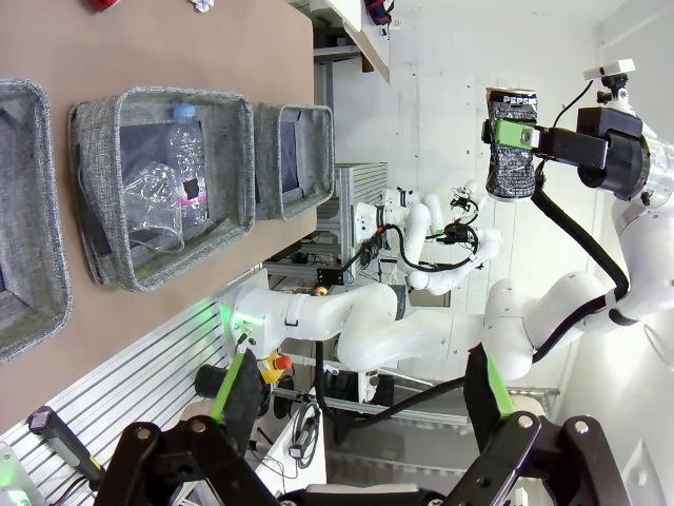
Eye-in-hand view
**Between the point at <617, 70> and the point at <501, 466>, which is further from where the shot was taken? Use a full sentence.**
When the point at <501, 466> and the point at <617, 70> are compared by camera distance, the farther is the point at <617, 70>.

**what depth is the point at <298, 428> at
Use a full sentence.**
From the lens, the point at <298, 428> is about 1108 mm away.

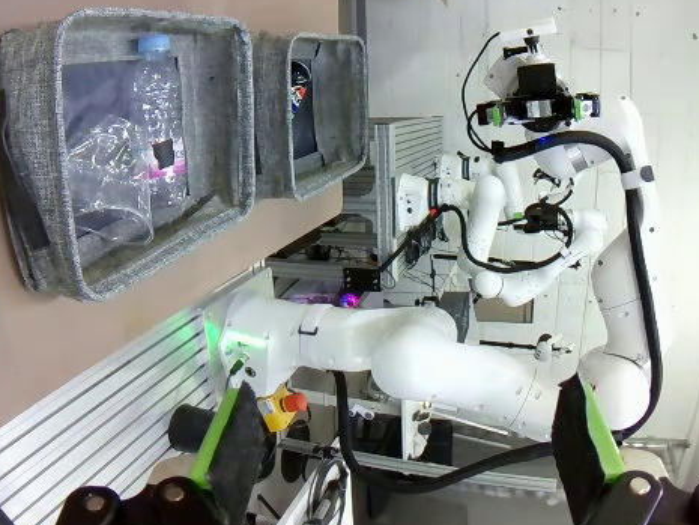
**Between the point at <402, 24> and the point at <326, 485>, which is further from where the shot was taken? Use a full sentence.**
When the point at <326, 485> and the point at <402, 24> are compared by camera distance, the farther is the point at <402, 24>.

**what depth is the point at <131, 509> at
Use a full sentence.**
From the lens, the point at <131, 509> is about 96 mm away.

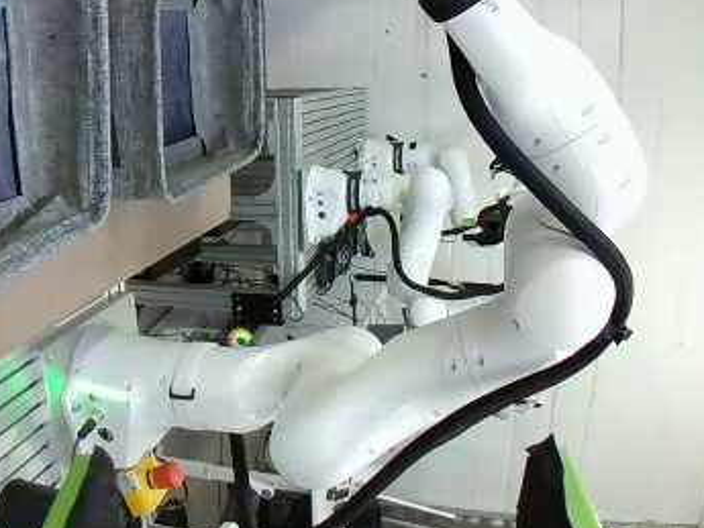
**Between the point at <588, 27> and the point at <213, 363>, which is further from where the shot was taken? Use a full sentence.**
When the point at <213, 363> and the point at <588, 27> are compared by camera distance, the farther is the point at <588, 27>.

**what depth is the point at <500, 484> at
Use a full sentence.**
From the lens, the point at <500, 484> is about 3828 mm away.

